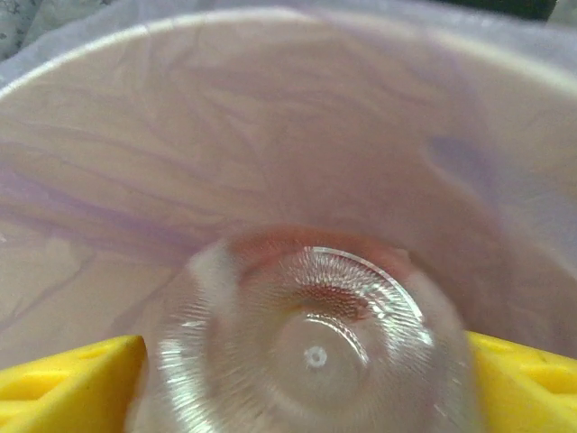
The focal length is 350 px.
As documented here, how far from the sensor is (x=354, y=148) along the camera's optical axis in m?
0.114

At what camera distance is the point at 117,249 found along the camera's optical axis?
0.175 m

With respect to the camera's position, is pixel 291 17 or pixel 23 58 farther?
pixel 23 58

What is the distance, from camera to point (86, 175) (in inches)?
5.26

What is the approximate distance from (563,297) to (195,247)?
0.178 m

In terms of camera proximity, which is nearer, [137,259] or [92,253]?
[92,253]

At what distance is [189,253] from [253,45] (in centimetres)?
15.7

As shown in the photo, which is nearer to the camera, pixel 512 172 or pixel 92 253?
pixel 512 172

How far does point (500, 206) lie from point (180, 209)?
139mm

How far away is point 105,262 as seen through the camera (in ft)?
0.570

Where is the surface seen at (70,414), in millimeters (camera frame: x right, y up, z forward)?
(-40, -36, 64)

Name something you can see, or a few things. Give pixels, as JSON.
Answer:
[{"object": "clear bottle", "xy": [312, 343]}]

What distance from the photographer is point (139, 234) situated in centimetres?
17.7

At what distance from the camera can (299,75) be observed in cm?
8.8

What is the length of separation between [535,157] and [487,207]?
0.031 metres

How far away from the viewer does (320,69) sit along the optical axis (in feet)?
0.271

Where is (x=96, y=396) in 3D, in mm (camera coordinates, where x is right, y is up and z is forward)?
(-40, -37, 72)

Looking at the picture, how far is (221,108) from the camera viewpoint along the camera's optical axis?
11.0cm
